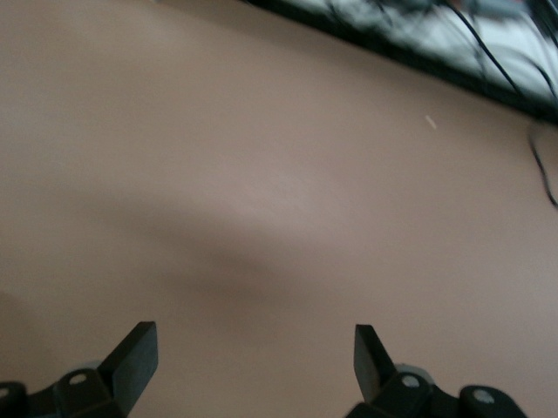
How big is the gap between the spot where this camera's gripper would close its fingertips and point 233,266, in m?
0.280

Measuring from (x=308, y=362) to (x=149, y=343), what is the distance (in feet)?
1.150

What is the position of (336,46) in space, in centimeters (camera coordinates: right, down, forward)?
(7.4, -22.0, 45.0)

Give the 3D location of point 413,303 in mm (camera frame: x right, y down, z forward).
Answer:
(182, 128, 461)

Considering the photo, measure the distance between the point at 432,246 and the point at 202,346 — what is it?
0.336m

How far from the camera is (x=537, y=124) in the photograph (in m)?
0.474

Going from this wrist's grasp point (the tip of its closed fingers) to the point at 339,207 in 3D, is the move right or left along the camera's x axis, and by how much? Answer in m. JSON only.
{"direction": "right", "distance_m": 0.089}

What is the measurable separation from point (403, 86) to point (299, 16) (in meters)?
0.168

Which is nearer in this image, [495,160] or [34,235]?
[34,235]

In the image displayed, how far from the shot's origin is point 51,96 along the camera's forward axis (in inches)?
16.48

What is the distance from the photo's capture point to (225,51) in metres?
0.437

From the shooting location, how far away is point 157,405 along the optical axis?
43.1 centimetres

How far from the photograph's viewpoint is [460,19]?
0.458 m

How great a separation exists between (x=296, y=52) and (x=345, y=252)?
10.77 inches

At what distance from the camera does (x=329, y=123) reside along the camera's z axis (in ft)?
1.475

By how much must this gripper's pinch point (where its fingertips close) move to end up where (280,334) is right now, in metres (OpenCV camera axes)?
(0.010, 0.105, 0.281)

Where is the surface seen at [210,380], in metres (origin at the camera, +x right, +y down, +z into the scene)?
(-0.092, 0.222, 0.437)

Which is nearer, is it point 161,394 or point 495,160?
point 161,394

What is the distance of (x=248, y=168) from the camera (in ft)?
1.447

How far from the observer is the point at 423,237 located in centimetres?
46.2

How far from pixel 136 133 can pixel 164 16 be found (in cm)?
15.5

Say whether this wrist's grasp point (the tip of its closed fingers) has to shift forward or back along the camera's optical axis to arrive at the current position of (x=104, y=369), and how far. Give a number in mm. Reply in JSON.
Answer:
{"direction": "back", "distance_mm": 50}

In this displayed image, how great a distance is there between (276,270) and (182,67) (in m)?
0.290

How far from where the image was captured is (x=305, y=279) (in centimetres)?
44.8
